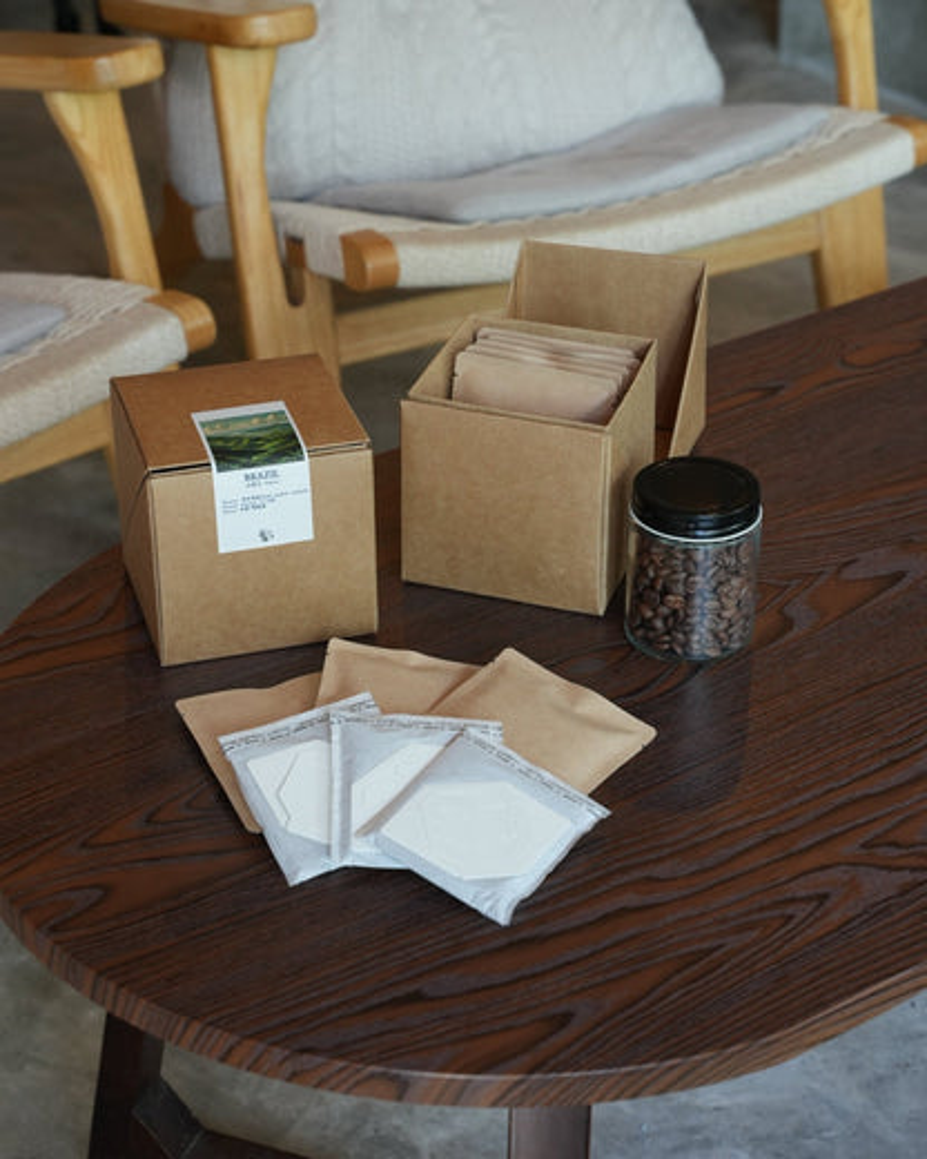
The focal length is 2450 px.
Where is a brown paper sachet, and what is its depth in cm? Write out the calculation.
Pixel: (551, 718)
Endpoints: (462, 685), (633, 754)
Size in pixels = √((633 − 462)² + (754 − 685)²) = 184 px
Real size ≈ 9.4 cm
Distance = focal length × real size / size in pixels = 2450 × 9.4 / 184 = 125.2 cm
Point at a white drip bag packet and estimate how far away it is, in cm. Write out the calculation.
Pixel: (484, 825)
Endpoints: (362, 830), (607, 814)
Size in pixels = √((607 − 362)² + (830 − 814)²) = 246 px
Real size ≈ 11.6 cm
Distance = focal length × real size / size in pixels = 2450 × 11.6 / 246 = 115.5 cm
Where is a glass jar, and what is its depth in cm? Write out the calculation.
Pixel: (691, 558)
Endpoints: (685, 658), (700, 458)
Size in pixels = √((700 − 685)² + (658 − 458)²) = 201 px
Real size ≈ 10.4 cm
Distance = focal length × real size / size in pixels = 2450 × 10.4 / 201 = 126.8 cm
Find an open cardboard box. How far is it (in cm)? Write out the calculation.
Pixel: (540, 464)
Endpoints: (455, 585), (669, 259)
Size in pixels = √((669 − 455)² + (585 − 259)²) = 390 px
Real size ≈ 21.3 cm
Distance = focal length × real size / size in pixels = 2450 × 21.3 / 390 = 133.8 cm
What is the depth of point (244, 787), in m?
1.186
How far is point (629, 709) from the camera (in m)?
1.259
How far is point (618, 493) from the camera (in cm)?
132.6
